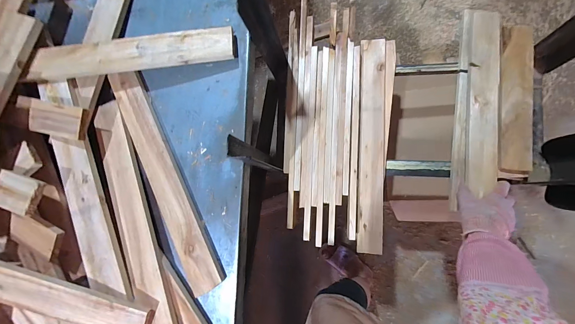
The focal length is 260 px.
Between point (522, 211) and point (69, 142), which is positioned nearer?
point (69, 142)

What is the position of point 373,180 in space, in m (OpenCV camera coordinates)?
(0.212, 0.045, 0.643)

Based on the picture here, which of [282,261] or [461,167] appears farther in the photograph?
[282,261]

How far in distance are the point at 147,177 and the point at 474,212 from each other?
638mm

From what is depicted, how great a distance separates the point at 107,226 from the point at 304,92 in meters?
0.505

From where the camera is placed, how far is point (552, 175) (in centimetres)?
58.3

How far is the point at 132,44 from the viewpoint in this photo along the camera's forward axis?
0.476m

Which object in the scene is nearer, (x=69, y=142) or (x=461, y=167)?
(x=69, y=142)

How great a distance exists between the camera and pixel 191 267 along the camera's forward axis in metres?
0.487

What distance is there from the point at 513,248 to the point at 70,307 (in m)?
0.752

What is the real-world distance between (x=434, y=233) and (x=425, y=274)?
16.9 centimetres

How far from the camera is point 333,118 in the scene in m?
0.639

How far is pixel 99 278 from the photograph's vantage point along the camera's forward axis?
482 mm

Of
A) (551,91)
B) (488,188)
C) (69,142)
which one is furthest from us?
(551,91)

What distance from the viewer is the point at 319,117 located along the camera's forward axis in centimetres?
64.6

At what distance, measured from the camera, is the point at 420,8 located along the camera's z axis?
108.8 centimetres

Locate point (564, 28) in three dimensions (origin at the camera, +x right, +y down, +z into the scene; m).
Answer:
(0.535, -0.258, 0.507)

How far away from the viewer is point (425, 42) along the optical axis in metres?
1.074

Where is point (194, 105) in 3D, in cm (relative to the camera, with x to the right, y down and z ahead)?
(-18.2, -11.1, 51.5)

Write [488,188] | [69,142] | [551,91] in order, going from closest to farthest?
[69,142] < [488,188] < [551,91]

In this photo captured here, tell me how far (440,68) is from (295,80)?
1.204ft

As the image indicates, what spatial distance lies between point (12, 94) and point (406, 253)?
4.112 feet

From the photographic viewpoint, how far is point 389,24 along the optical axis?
1100 mm
